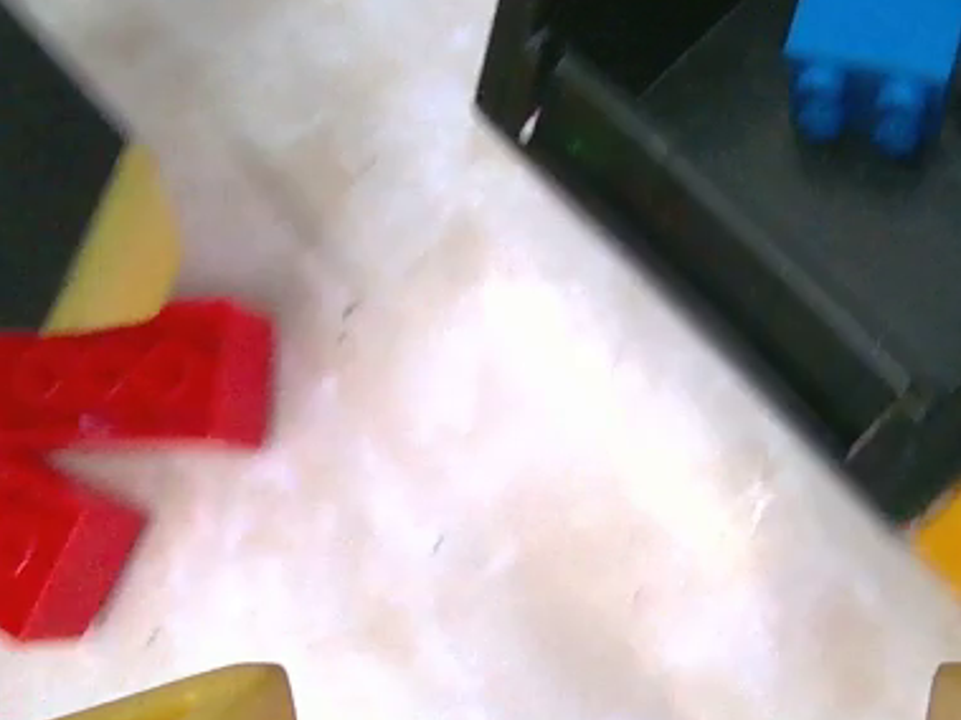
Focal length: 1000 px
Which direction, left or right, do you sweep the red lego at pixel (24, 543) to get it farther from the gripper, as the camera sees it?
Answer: left
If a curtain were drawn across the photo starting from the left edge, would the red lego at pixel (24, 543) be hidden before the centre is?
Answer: yes
